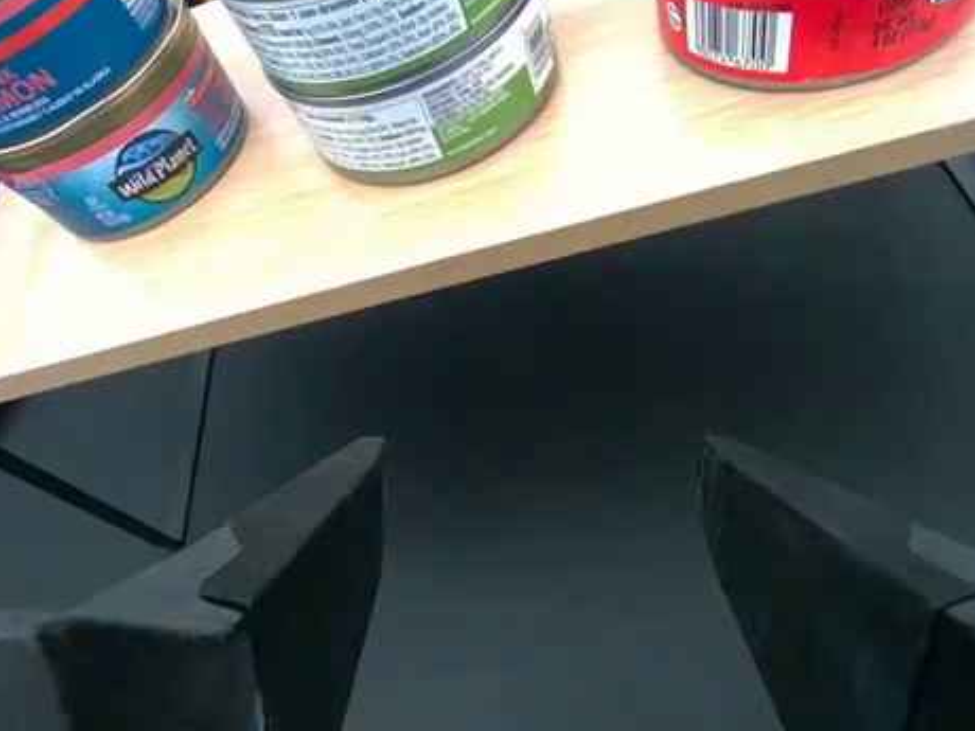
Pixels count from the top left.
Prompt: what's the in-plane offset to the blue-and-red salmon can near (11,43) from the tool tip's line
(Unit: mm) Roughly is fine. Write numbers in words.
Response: left one hundred thirty-three millimetres, up seventy-two millimetres

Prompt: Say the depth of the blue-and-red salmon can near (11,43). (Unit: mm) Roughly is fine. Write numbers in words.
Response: one hundred eighty millimetres

